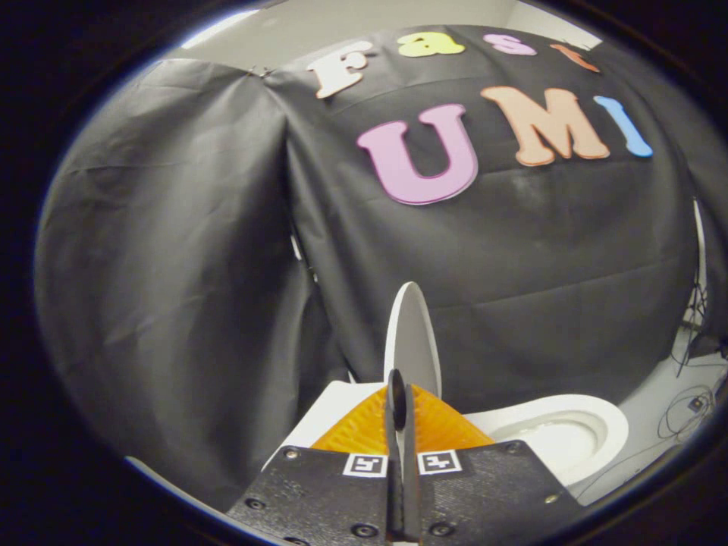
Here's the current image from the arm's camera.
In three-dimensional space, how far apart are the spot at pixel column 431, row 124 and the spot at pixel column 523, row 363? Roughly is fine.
29 inches
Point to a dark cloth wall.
column 519, row 249
